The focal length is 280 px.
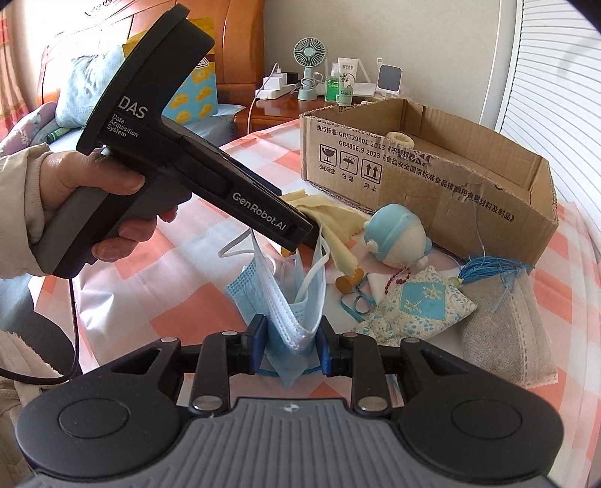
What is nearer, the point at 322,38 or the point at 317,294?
the point at 317,294

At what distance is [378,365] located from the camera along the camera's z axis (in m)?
0.074

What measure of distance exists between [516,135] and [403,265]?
0.811 metres

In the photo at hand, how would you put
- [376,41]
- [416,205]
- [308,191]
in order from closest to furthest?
[416,205]
[308,191]
[376,41]

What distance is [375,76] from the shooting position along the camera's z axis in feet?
2.682

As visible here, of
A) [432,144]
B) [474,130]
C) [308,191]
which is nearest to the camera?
[308,191]

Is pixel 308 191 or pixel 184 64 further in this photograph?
pixel 308 191

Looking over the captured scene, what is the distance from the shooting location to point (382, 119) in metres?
0.364

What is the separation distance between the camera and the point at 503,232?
167 millimetres

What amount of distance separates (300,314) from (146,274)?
5.97 inches

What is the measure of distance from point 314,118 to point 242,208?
0.527 feet

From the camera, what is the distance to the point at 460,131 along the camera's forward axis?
342mm

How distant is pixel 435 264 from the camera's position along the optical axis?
214 mm

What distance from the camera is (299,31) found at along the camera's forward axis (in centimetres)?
77.7

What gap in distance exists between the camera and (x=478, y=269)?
6.95 inches

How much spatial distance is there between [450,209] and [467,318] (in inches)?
3.62

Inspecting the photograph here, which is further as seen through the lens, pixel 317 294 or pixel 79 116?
pixel 79 116

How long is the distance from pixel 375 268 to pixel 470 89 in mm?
967

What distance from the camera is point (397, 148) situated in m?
0.203

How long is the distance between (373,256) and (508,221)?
0.114m

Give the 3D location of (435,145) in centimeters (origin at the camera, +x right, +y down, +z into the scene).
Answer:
(23.3, -17.9, 38.2)

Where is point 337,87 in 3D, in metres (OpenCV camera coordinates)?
(0.138, -0.504, 0.715)

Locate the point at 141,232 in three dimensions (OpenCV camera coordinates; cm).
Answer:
(-9.9, -1.6, 16.6)
